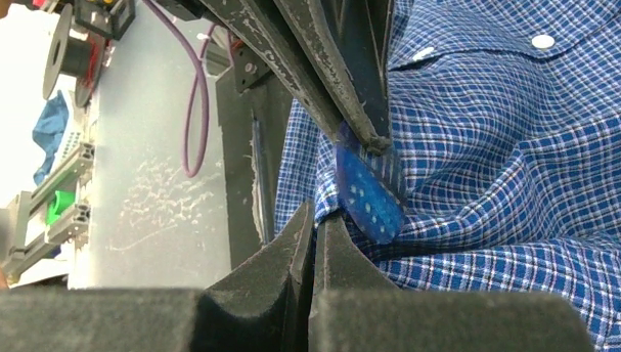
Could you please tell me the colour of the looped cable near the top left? Purple
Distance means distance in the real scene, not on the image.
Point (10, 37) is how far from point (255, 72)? Estimated: 242.9 centimetres.
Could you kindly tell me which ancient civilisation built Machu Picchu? Machu Picchu was built by the Inca civilisation.
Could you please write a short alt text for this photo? A robot's wrist camera view shows gripper fingers against checked fabric beside a pale work surface.
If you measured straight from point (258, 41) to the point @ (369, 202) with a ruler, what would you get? approx 6.1 centimetres
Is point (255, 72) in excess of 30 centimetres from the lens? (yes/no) yes
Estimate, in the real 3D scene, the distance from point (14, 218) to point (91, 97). 29.6 centimetres
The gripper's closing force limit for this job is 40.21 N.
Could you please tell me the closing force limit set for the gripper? 40.21 N
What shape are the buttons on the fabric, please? Round
